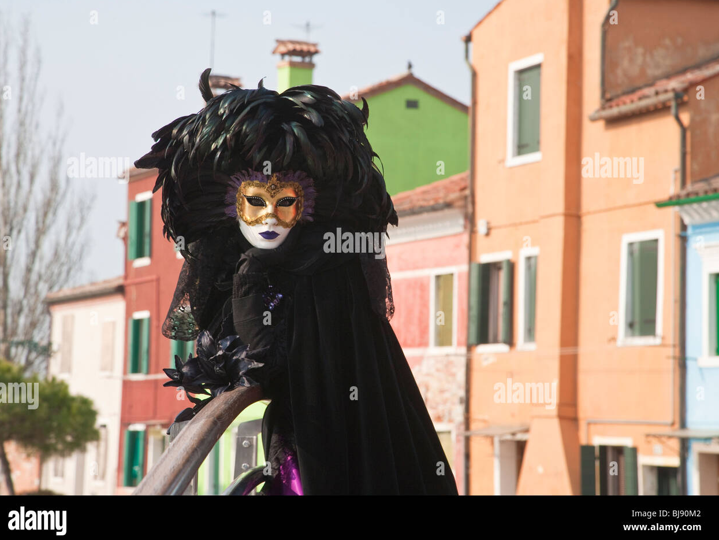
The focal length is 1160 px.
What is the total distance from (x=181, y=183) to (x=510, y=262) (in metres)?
15.4

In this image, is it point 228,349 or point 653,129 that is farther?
point 653,129

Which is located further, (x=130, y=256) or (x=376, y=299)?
(x=130, y=256)

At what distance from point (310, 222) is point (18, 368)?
2097cm

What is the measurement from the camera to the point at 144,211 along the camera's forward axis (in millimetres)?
27573

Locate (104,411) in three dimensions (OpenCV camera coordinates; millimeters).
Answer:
(-6360, 3540, 28972)

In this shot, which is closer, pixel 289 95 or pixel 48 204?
pixel 289 95

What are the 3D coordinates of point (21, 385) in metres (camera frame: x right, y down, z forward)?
(-6.58, 2.25, 22.56)

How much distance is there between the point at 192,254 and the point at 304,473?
2.54ft

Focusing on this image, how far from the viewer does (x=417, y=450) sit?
3340 mm

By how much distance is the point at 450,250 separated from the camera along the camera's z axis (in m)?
19.8

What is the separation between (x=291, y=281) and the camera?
10.7ft

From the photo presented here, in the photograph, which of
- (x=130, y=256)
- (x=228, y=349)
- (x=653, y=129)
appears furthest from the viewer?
(x=130, y=256)

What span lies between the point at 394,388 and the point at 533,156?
15560mm

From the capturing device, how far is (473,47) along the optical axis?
20214mm

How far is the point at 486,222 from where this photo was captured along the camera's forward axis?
19009 millimetres

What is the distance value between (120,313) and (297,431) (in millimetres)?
25784

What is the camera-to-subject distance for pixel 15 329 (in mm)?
28011

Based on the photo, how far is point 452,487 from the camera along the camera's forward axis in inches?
132

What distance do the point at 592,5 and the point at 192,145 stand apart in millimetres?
15385

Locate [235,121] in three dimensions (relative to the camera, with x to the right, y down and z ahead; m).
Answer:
(-0.34, -0.40, 3.16)

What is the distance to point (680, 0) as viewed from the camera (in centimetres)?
1757

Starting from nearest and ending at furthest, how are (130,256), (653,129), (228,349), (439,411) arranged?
(228,349) → (653,129) → (439,411) → (130,256)
